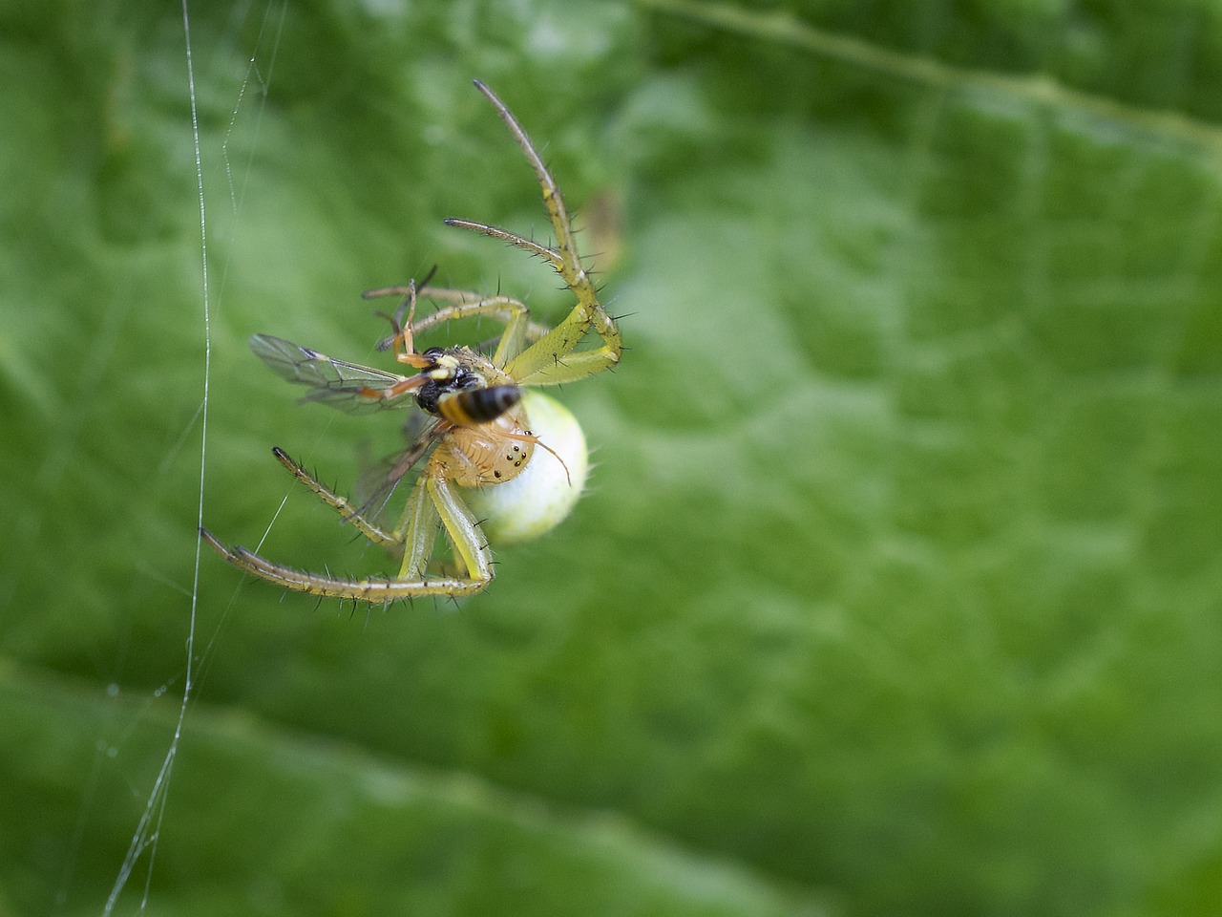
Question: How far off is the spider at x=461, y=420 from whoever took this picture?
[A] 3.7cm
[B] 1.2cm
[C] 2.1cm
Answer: [A] 3.7cm

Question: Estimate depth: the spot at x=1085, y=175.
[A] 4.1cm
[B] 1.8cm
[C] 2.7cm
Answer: [A] 4.1cm

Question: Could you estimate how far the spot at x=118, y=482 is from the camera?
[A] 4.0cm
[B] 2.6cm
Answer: [A] 4.0cm

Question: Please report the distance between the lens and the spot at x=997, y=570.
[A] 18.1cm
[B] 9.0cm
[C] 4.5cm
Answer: [C] 4.5cm

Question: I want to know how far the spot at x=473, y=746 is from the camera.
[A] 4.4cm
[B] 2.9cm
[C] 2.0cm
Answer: [A] 4.4cm

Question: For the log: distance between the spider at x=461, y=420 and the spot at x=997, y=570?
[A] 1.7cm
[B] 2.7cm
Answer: [A] 1.7cm

